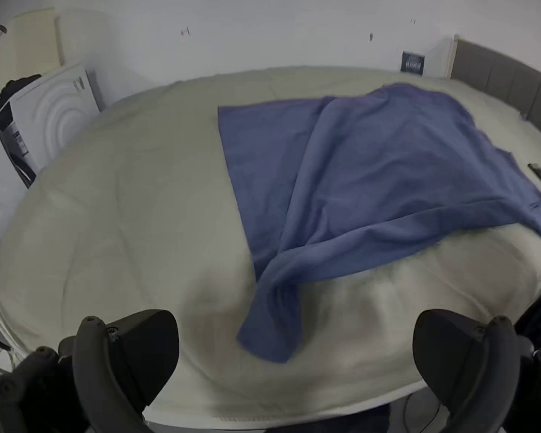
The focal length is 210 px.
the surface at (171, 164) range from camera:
12.1 inches
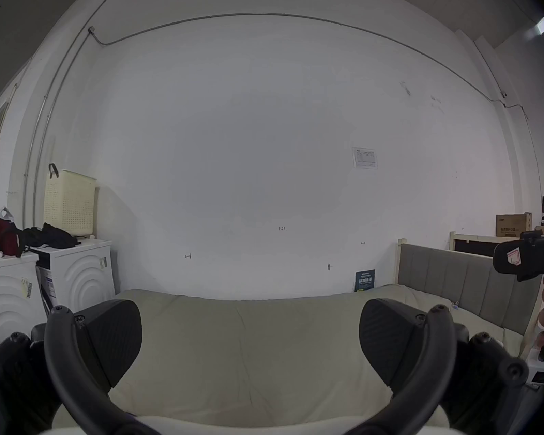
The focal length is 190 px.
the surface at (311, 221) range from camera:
51.2 inches
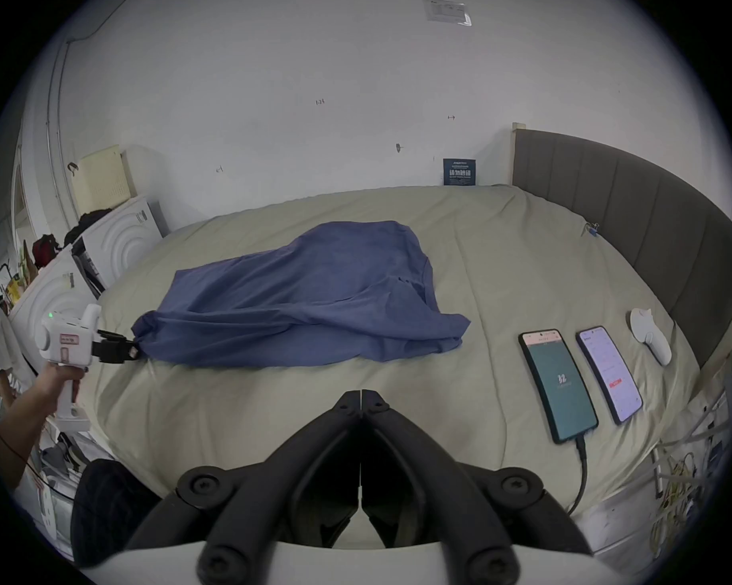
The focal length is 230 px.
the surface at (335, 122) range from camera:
34.2 inches
